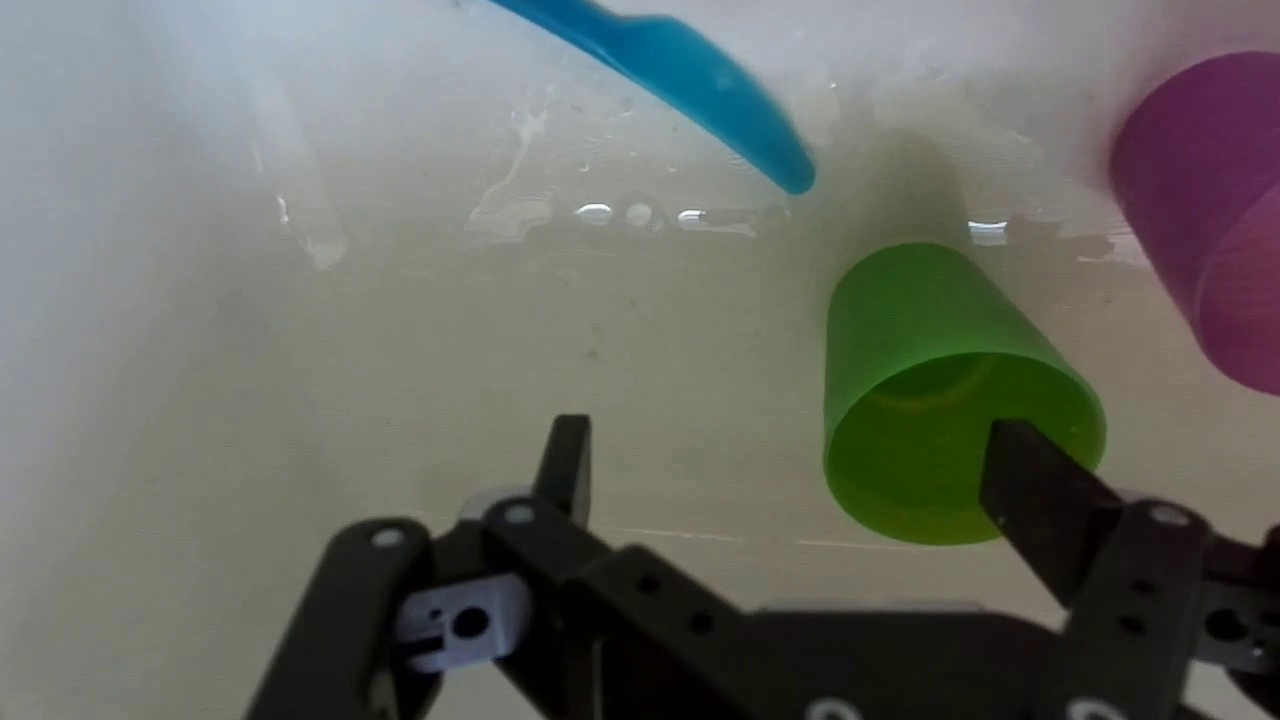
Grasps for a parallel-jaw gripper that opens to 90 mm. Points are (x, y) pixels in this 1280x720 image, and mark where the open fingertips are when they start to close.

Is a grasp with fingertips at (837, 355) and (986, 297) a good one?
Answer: No

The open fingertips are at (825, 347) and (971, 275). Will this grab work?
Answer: No

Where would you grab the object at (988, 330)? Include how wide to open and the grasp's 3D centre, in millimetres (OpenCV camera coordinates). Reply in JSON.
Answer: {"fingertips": [[775, 374], [1061, 267]], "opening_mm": 85, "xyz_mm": [79, -12, 218]}

